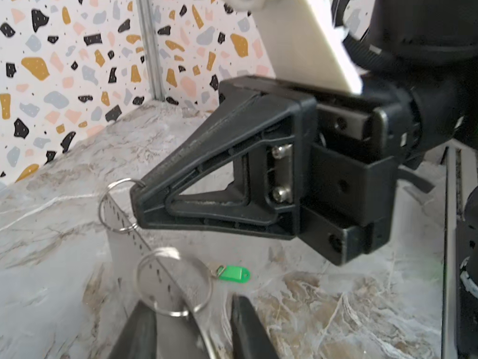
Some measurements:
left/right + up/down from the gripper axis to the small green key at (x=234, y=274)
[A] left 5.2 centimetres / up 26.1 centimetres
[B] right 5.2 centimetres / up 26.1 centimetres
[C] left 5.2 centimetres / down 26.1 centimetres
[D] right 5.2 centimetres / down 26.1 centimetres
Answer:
[D]
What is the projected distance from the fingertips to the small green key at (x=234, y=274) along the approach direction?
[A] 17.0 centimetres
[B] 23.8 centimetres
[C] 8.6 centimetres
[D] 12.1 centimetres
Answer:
[B]
